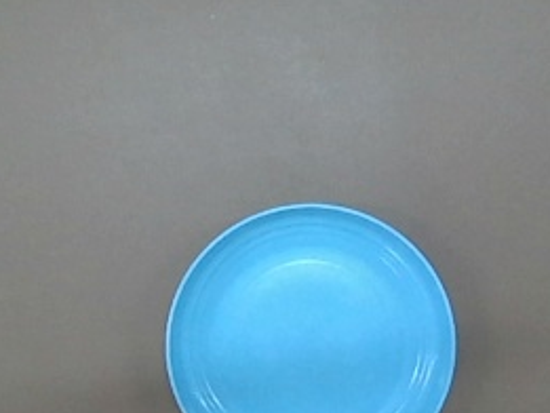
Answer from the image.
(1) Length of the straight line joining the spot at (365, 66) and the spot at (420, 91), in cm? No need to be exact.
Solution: Roughly 4 cm
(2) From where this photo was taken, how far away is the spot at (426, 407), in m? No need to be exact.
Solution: Roughly 0.56 m
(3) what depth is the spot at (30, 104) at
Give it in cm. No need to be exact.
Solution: Roughly 57 cm
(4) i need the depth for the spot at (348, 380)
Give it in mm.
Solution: Roughly 567 mm
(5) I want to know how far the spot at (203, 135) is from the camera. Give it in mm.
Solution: Roughly 572 mm
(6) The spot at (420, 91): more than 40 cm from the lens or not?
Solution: Yep
